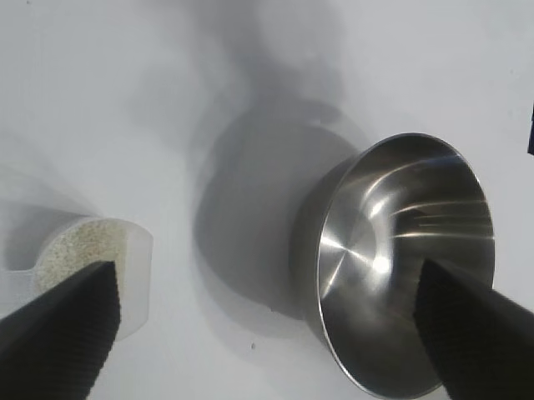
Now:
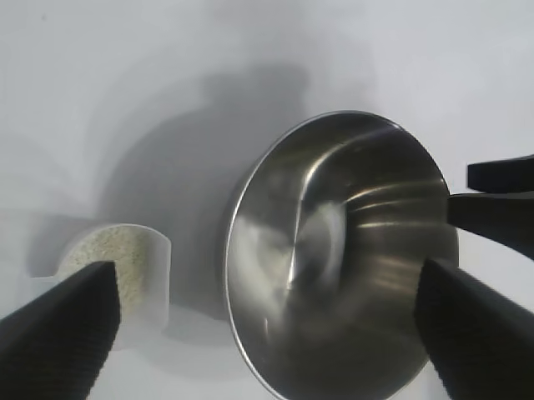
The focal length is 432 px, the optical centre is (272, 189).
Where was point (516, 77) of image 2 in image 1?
[513, 84]
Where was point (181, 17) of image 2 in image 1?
[189, 12]
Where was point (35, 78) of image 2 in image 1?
[39, 71]
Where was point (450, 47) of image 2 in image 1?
[451, 52]
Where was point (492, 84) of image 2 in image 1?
[490, 89]
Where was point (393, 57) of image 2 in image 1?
[396, 60]
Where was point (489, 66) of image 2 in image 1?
[487, 71]
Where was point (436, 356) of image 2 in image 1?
on the gripper
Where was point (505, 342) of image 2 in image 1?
on the gripper
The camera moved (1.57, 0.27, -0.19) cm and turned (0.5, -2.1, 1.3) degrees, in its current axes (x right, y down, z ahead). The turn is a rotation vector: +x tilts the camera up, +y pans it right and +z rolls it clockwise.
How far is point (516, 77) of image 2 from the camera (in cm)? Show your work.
Match in image 1: (513, 84)
Lens distortion: small
Corrected for the turn = (513, 84) rotated by (-0.5, 2.1, -1.3) degrees = (531, 80)
Parallax in x = 531 - 516 = 15 px
Pixels from centre = 531 - 272 = 259 px
Depth = (focal length * move right - pixels from centre * move ahead) / parallax = (432 * 1.57 - 259 * (-0.19)) / 15 = (678.24 - (-49.21)) / 15 = 727.45 / 15 = 48.5 cm
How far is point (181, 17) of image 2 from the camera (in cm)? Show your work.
Match in image 1: (189, 12)
Lens distortion: small
Corrected for the turn = (189, 12) rotated by (-0.5, 2.1, -1.3) degrees = (202, 19)
Parallax in x = 202 - 181 = 21 px
Pixels from centre = 202 - 272 = -70 px
Depth = (focal length * move right - pixels from centre * move ahead) / parallax = (432 * 1.57 - (-70) * (-0.19)) / 21 = (678.24 - 13.3) / 21 = 664.94 / 21 = 31.7 cm
